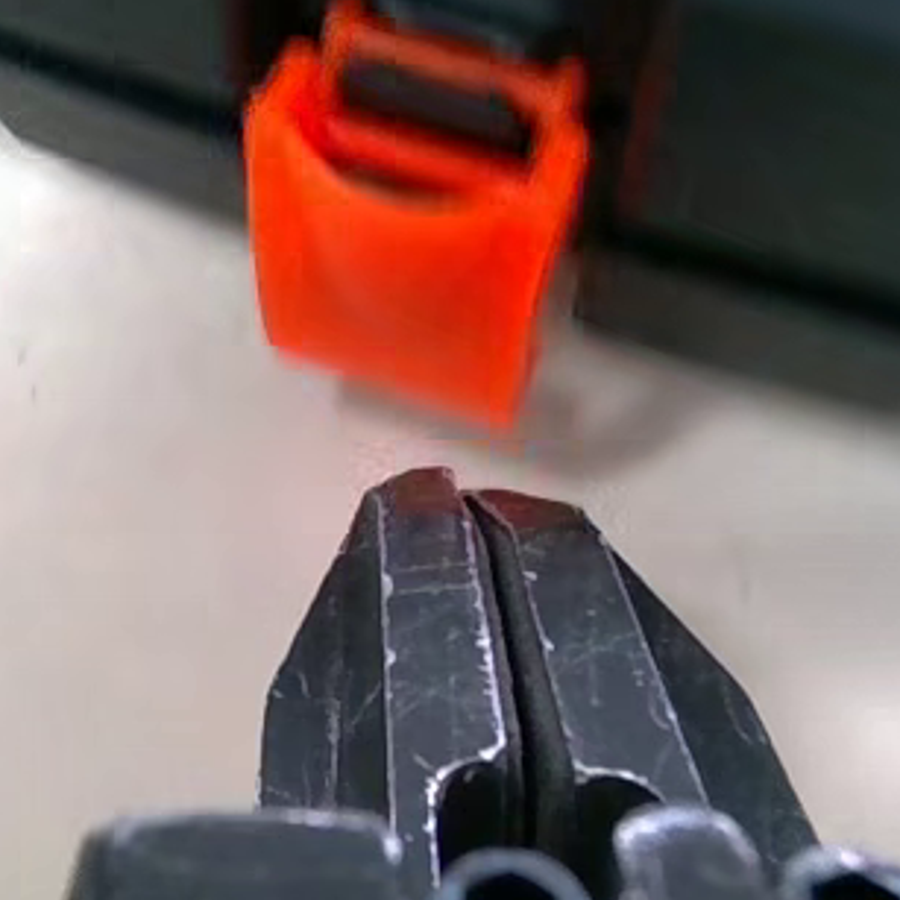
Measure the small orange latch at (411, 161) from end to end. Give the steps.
Actual span ≈ 2.9 cm
Endpoints: (350, 377), (446, 41)
Span in pixels = √((446 - 350)² + (377 - 41)²) = 349 px
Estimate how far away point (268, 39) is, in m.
0.091
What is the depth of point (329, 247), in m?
0.086
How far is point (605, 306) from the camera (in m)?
0.107
